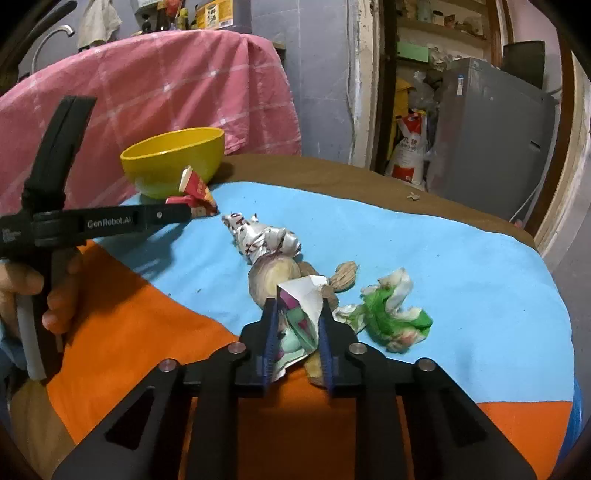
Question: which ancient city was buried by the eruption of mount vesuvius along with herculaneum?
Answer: pompeii

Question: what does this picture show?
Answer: a gripper reaching toward a small pile of crumpled wrappers and scraps on a cloth-covered table, with a yellow bowl behind it.

Question: Which object lies further away from the lens, the brown table at <325, 170> or the bowl at <173, 162>?
Answer: the brown table

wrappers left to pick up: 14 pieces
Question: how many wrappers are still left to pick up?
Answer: there are 14 pieces left to pick up.

Question: what is distance of the green-and-white crumpled wrapper at <391, 317> to the camera
A rough figure will do.
Answer: around 0.10 m

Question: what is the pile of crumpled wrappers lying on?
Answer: a blue and orange cloth

Question: In this image, which is closer: the silver crumpled wrapper at <262, 236> or the pink checked cloth at <166, 92>?
Answer: the silver crumpled wrapper

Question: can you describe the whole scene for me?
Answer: a round brown table is covered with a blue and orange cloth, with crumpled wrappers and scraps piled in the middle and a yellow bowl near the back. a black gripper reaches in from the bottom, and a hand holds another black tool on the left. behind the table there's a pink checked cloth and a doorway leading to shelves and a grey appliance.

